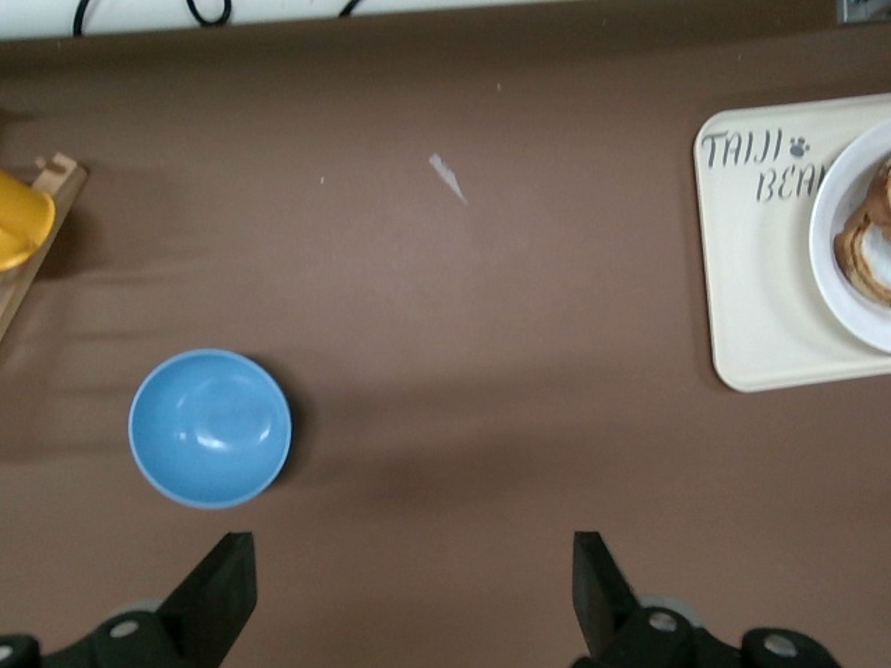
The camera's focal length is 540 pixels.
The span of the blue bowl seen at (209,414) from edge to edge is 5.2 inches.
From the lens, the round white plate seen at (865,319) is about 20.3 inches away.
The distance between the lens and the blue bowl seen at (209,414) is 19.1 inches.
